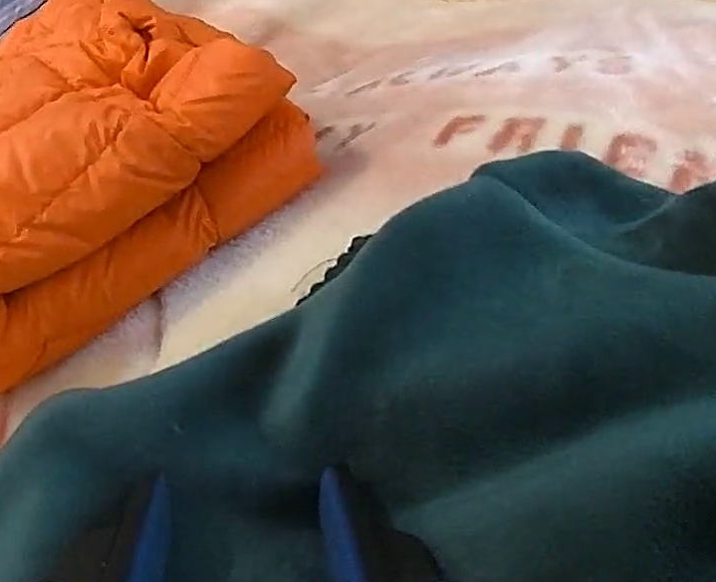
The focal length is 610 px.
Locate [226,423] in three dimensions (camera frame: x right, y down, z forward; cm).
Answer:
(-2.8, 2.9, 13.0)

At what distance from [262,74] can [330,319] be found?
0.157 m

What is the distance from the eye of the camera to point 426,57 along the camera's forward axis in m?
0.399

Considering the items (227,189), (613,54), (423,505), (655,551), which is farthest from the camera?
(613,54)

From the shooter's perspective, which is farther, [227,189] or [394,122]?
[394,122]

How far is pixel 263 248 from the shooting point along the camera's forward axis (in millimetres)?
260

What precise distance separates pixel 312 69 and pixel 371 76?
74mm

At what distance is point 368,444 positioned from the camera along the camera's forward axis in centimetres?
12.3

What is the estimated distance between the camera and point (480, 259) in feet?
0.459

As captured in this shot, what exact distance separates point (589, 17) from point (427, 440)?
0.352 metres

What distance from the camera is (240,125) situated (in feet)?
0.818

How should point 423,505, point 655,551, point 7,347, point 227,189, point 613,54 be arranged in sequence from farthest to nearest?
1. point 613,54
2. point 227,189
3. point 7,347
4. point 423,505
5. point 655,551

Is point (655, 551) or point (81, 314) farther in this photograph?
point (81, 314)

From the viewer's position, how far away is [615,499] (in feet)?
0.330

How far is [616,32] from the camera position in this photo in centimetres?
33.1

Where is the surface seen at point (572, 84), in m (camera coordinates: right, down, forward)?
(0.113, -0.105, 0.289)

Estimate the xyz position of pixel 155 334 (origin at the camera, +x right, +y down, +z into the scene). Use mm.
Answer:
(-83, 17, 241)

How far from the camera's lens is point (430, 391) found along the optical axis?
0.125 meters

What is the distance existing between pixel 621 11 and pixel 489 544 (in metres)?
0.378

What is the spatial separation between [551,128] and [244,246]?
15.1 cm

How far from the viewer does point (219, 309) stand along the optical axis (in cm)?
24.3

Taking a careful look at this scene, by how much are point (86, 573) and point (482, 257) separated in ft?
0.346

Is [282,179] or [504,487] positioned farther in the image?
[282,179]
